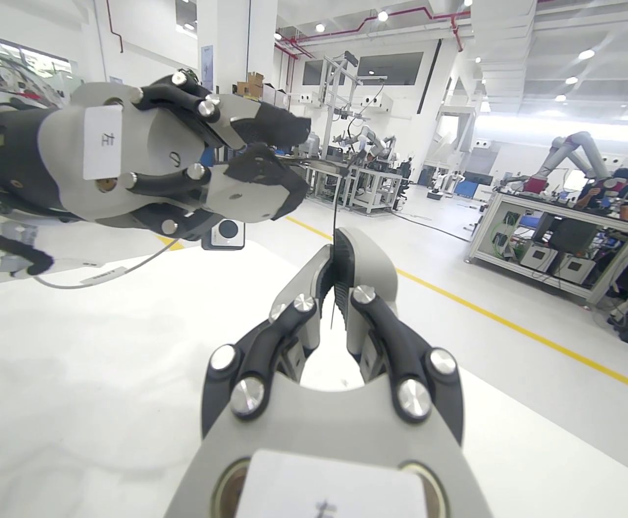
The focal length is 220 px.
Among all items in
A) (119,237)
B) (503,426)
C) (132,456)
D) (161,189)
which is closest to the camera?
(161,189)

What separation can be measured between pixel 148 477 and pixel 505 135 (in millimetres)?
7494

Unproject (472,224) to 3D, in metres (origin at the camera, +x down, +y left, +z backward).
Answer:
(-0.374, -3.024, -4.715)

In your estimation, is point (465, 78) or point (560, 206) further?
point (465, 78)

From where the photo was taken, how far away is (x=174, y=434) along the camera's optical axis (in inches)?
9.46

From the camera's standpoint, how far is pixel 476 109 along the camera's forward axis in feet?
18.435

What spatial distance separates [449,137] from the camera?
5.749 metres

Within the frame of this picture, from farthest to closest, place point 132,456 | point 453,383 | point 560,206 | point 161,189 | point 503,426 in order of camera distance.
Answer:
point 560,206 > point 503,426 > point 132,456 > point 161,189 > point 453,383

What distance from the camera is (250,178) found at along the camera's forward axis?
4.66 inches

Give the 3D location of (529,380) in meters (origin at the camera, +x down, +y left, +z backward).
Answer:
(0.795, -1.128, -1.258)

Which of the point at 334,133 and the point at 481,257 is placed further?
the point at 334,133

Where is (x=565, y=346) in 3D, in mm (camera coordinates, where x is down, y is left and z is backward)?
(765, -1706, -1600)

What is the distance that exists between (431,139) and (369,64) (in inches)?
106.70

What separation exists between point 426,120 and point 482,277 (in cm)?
487.0

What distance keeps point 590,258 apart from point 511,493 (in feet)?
10.432

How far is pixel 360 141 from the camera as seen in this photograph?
144.78 inches

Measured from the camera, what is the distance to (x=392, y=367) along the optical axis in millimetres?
65

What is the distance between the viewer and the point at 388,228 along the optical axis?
138.43 inches

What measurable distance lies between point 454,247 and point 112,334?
3.707 meters

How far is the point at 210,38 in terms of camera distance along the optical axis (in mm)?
3765

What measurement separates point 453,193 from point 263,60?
18.368ft

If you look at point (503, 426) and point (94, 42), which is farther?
point (94, 42)

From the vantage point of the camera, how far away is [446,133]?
575.7 centimetres
